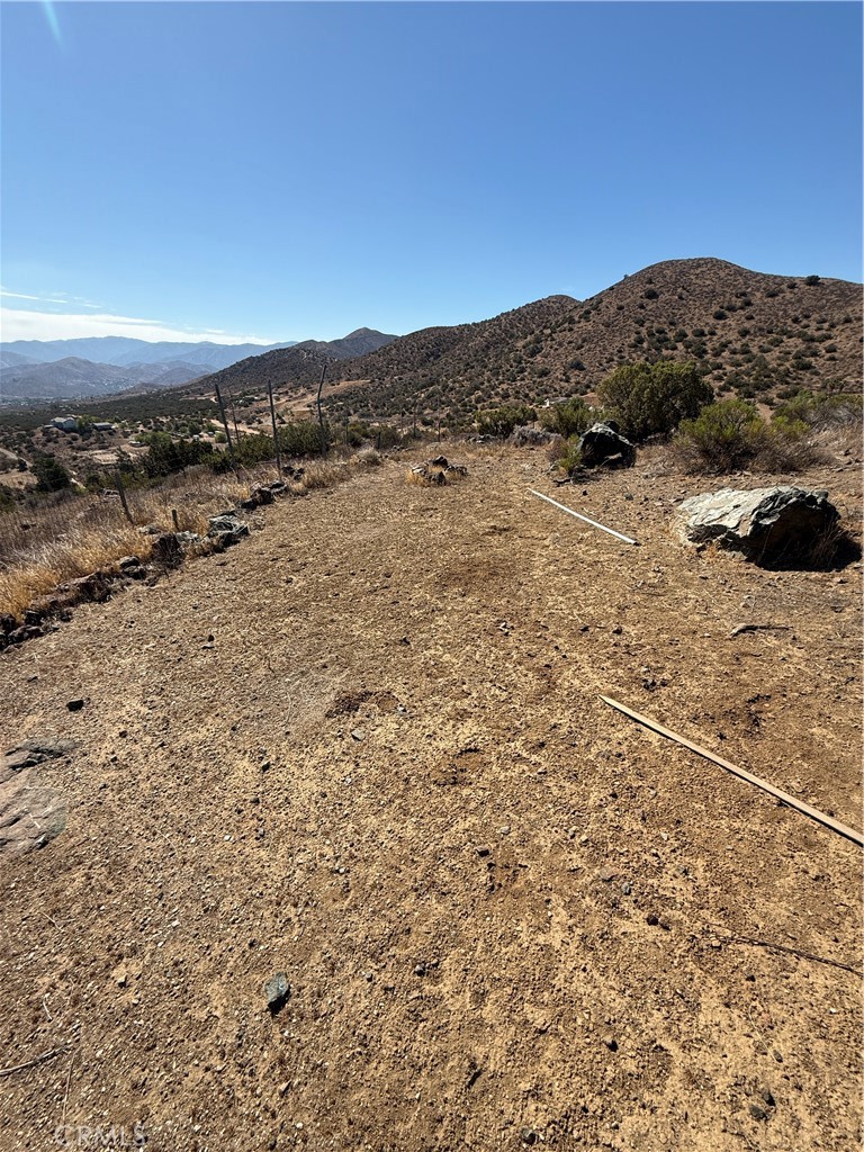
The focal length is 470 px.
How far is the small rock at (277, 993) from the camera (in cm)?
124.3
